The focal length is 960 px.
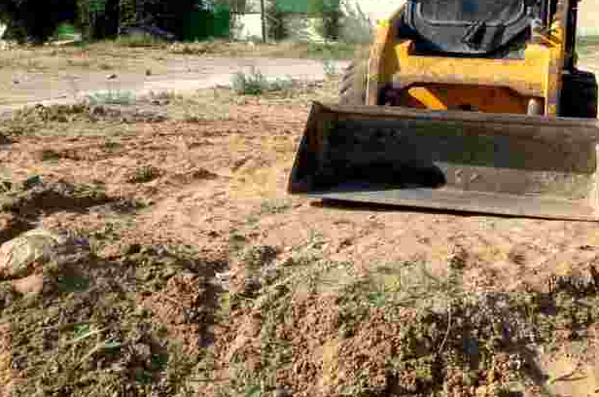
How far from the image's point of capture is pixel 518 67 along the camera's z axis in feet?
24.3

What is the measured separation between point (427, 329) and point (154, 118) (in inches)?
290

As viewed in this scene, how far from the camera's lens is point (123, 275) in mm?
5155

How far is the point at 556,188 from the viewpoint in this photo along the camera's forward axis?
6578 mm

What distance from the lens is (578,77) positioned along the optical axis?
7.98 meters

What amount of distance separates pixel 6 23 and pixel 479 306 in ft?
106

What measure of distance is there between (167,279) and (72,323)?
58 centimetres

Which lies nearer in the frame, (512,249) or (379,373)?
(379,373)

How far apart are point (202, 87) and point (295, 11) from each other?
22722 mm

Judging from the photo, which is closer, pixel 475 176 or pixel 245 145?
pixel 475 176

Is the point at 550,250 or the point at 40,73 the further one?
the point at 40,73

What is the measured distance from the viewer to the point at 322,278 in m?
5.22

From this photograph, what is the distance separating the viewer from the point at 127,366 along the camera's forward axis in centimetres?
454

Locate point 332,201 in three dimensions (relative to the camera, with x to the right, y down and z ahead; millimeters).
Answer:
(226, 23, 6656)

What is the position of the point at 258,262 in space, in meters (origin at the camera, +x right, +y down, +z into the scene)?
(-0.23, 0.36, 5.44)

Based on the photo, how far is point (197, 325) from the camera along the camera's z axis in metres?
4.86

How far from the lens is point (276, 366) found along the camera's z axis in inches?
183

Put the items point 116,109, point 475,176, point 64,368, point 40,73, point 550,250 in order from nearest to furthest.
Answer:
point 64,368 < point 550,250 < point 475,176 < point 116,109 < point 40,73

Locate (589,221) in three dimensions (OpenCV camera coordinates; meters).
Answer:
(1.86, 0.15, 6.11)

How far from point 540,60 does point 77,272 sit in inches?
160

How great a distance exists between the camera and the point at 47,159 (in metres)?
8.31

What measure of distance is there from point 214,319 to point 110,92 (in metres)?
9.44

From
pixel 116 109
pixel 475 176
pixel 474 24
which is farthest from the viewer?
pixel 116 109
